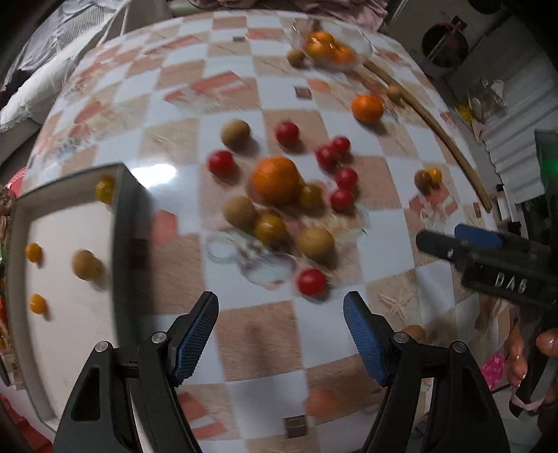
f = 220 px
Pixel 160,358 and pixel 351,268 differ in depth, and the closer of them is pixel 160,358.
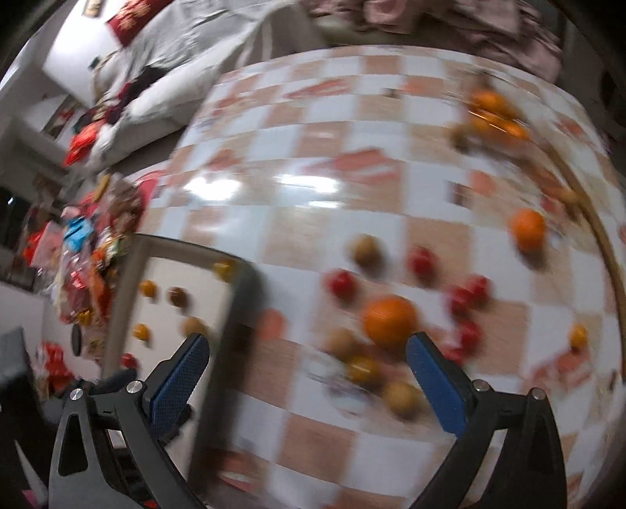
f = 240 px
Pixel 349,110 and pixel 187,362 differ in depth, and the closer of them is pixel 187,362.
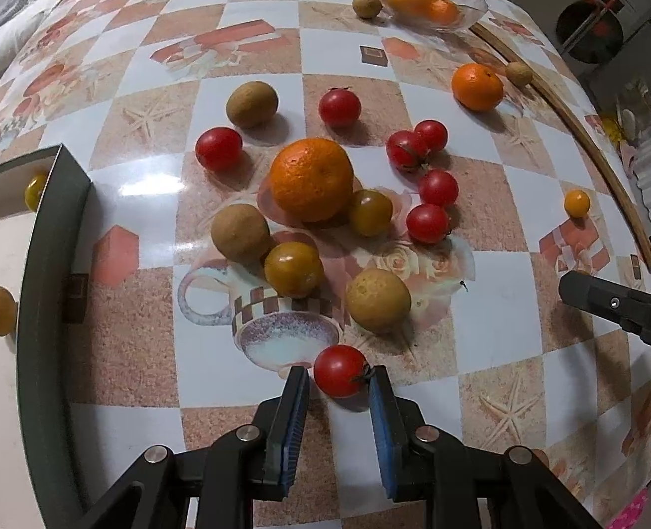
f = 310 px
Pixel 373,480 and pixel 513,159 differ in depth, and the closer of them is pixel 373,480.
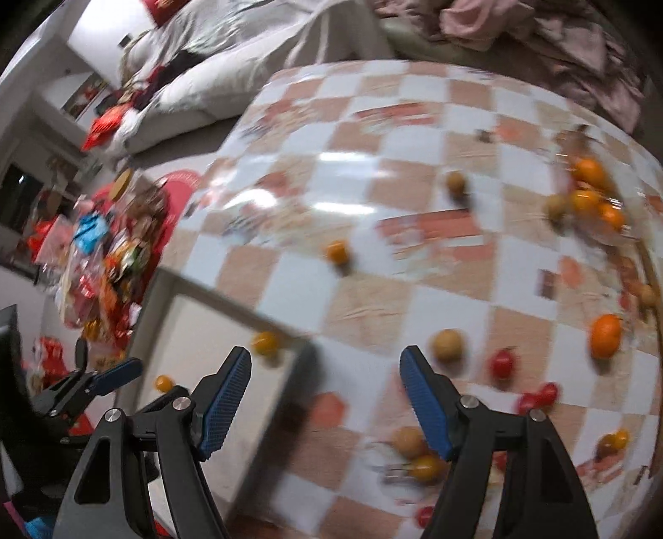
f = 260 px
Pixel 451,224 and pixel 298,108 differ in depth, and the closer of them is pixel 451,224.
